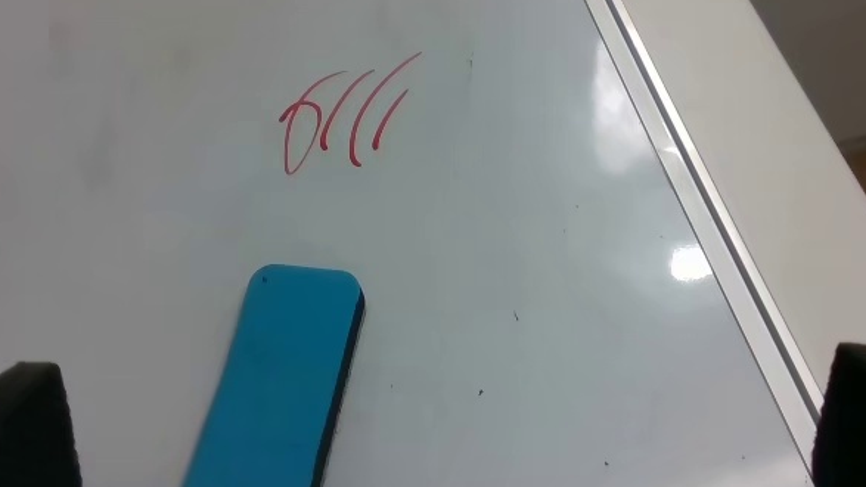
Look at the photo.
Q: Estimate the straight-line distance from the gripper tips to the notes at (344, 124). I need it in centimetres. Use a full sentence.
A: The notes at (344, 124) sits 37.0 centimetres from the gripper's fingertips.
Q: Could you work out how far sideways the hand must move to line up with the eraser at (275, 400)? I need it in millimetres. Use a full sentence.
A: The arm's lateral step to align the jaws with the eraser at (275, 400) is 66 millimetres left.
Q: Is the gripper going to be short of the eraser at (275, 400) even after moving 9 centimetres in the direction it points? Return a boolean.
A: true
